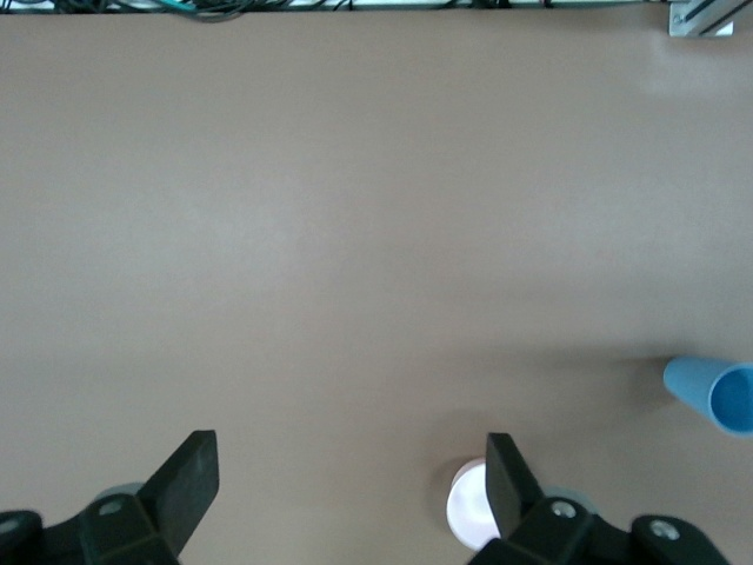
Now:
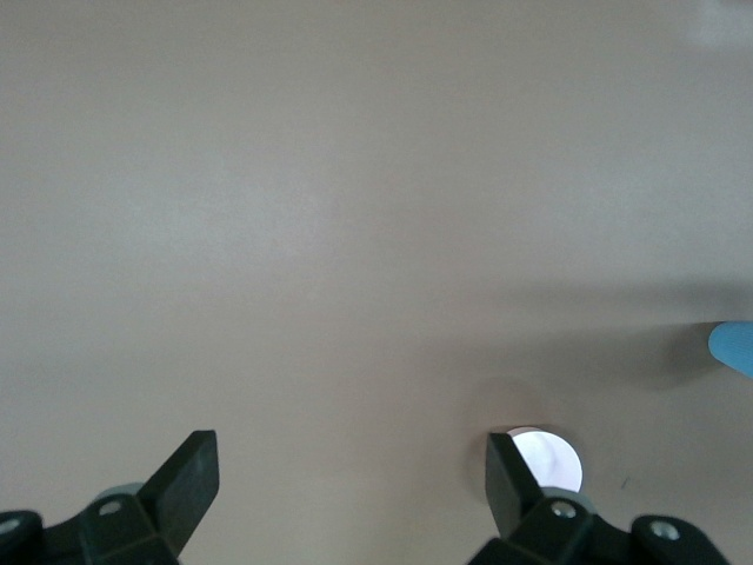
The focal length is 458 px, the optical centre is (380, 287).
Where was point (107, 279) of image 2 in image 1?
[81, 311]
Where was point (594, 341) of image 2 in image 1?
[553, 374]
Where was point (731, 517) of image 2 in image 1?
hidden
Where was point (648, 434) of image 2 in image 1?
[606, 465]
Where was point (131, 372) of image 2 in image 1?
[103, 402]
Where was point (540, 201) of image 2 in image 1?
[500, 239]
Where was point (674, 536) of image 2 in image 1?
on the gripper
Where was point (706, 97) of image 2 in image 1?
[657, 141]
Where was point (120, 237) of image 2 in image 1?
[94, 270]
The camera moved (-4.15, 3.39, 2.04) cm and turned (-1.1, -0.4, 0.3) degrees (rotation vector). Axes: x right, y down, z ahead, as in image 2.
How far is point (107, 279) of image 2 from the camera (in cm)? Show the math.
Same point in image 1: (81, 311)
Lens distortion: small
Without the rotation = (81, 311) rotated by (1.1, 0.4, -0.3) degrees = (86, 304)
Disparity in y = 304 − 279 = 25 px
Pixels from centre = 304 − 287 = 17 px
Depth = (focal length × move down − pixels from centre × move ahead) ÷ disparity = (458 × 3.39 − 17 × 2.04) ÷ 25 = (1552.62 − 34.68) ÷ 25 = 1517.94 ÷ 25 = 60.7 cm
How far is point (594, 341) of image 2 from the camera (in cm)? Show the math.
Same point in image 1: (553, 374)
Lens distortion: small
Without the rotation = (553, 374) rotated by (1.1, 0.4, -0.3) degrees = (556, 364)
Disparity in x = 556 − 594 = -38 px
Pixels from centre = 556 − 380 = 176 px
Depth = (focal length × move right − pixels from centre × move ahead) ÷ disparity = (458 × (-4.15) − 176 × 2.04) ÷ (-38) = (-1900.7 − 359.04) ÷ (-38) = -2259.74 ÷ (-38) = 59.5 cm
